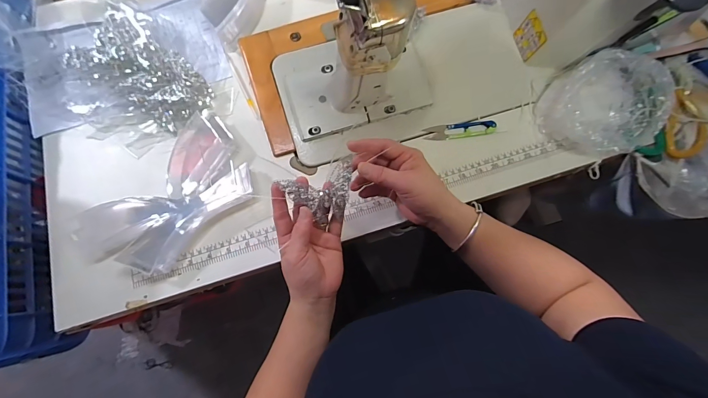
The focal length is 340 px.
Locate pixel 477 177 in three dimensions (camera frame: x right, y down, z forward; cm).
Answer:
(17.5, -3.1, 48.0)

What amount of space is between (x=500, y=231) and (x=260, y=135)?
349mm

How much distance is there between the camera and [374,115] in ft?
1.615

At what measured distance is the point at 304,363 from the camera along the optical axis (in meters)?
0.386

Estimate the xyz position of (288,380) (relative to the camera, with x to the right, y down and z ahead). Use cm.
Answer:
(-7.2, 20.2, 37.9)

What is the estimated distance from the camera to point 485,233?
405 millimetres

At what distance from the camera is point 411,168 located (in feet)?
1.251

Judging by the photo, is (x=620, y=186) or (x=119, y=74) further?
(x=620, y=186)

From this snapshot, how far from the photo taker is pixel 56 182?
483mm

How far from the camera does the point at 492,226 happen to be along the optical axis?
401mm

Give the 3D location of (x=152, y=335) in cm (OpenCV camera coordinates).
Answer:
(-55.8, 37.9, 94.7)

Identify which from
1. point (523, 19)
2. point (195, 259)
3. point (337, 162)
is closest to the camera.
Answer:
point (337, 162)

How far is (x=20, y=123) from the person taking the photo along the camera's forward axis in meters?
0.504

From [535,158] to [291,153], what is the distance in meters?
0.351

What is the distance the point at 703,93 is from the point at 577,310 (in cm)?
43.2

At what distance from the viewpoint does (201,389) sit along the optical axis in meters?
1.101

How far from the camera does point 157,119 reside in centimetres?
48.6

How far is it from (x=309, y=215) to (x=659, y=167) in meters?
0.499

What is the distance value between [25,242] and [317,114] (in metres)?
0.442

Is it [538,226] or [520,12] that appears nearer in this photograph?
[520,12]

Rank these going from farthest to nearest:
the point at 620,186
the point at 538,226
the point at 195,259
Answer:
the point at 538,226
the point at 620,186
the point at 195,259

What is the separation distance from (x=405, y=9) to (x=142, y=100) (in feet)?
1.228

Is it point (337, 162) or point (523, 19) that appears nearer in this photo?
point (337, 162)
